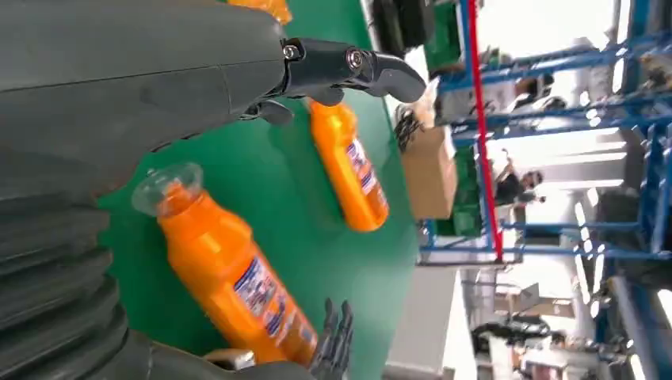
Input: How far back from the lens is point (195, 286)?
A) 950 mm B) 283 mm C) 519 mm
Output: B)
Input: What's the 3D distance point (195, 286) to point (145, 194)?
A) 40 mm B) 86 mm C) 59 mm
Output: B)
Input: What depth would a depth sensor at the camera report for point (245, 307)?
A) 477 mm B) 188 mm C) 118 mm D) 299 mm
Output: D)
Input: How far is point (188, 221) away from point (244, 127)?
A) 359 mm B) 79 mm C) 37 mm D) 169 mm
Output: D)
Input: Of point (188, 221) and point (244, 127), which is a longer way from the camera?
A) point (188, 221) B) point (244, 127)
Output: B)
